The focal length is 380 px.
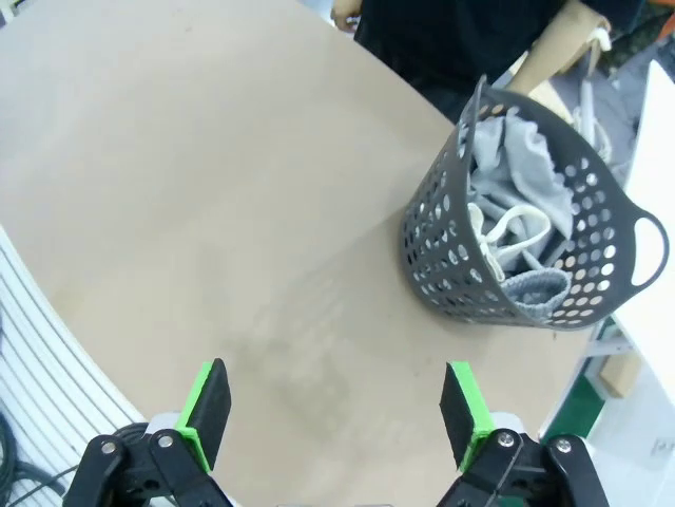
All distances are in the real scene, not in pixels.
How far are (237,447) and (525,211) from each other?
433mm

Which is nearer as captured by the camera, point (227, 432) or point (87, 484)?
point (87, 484)

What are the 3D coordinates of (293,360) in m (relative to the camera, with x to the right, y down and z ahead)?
(-0.051, 0.114, 0.431)

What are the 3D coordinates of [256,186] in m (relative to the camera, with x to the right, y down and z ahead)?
(-0.101, -0.096, 0.466)

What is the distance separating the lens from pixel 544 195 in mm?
408

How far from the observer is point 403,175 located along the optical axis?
517 mm

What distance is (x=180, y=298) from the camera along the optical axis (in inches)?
16.37

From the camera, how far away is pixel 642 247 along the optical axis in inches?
25.14

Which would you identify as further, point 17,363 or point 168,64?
point 168,64

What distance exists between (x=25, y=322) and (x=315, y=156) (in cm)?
44.1

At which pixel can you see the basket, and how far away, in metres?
(443, 249), 0.346 metres

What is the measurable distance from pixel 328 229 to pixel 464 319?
0.669ft

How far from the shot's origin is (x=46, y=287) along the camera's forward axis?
1.233 feet

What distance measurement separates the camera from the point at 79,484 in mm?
65

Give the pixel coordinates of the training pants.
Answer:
[526, 201]

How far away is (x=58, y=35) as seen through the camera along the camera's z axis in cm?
44.5

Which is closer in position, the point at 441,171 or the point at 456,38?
the point at 441,171

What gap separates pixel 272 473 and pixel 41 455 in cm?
30.2

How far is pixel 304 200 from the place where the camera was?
476 millimetres
